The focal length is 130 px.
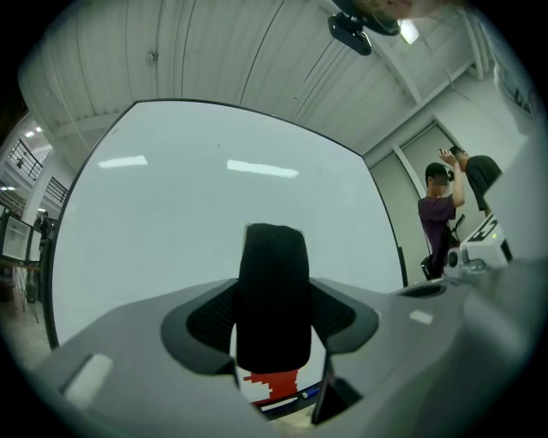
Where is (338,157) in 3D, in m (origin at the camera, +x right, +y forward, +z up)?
(0.258, 0.460, 0.243)

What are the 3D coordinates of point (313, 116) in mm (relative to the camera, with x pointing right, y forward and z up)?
(461, 1244, 1186)

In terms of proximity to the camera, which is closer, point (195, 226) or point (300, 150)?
point (195, 226)

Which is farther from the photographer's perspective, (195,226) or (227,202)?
(227,202)

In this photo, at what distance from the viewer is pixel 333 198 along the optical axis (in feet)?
1.165

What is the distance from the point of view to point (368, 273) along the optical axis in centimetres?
31.1

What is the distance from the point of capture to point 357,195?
41.7 cm

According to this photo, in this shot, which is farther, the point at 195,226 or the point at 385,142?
the point at 385,142

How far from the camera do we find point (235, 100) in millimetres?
1024

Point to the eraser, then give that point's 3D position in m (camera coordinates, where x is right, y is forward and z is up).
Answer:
[275,291], at (0.001, 0.079, -0.048)

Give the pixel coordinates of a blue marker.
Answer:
[309, 394]

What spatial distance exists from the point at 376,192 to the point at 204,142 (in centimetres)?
67.9

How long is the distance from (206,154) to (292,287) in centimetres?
29.7

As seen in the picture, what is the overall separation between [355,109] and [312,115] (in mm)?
547

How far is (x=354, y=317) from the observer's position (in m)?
0.041

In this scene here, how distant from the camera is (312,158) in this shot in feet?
1.267

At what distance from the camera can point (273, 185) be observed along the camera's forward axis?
287 mm

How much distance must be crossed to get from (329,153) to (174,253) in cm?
54.5

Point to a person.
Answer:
(441, 223)

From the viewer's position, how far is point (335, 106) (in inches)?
43.55
